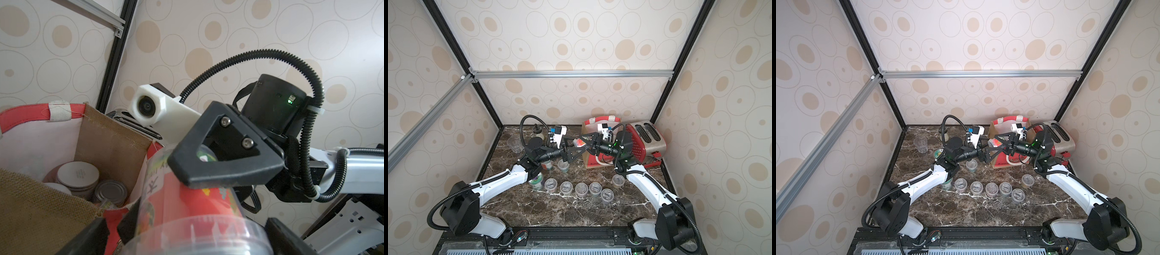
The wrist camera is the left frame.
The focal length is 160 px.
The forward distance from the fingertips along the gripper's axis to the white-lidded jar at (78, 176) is 0.227 meters.
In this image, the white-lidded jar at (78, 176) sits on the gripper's left.
